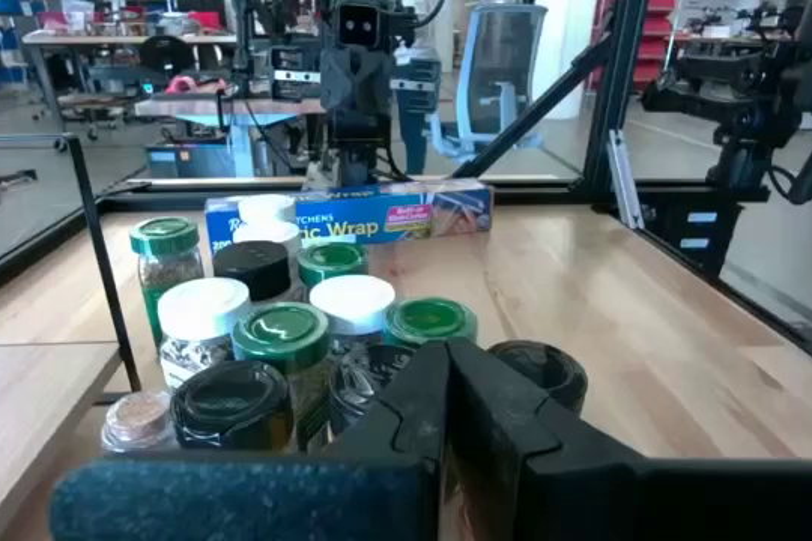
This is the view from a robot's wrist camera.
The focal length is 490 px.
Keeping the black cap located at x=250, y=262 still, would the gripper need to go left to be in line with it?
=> Yep
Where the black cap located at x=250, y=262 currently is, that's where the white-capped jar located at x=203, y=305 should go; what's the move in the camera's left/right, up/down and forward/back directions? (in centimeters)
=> Right by 1.2cm, up by 2.3cm, forward by 3.9cm
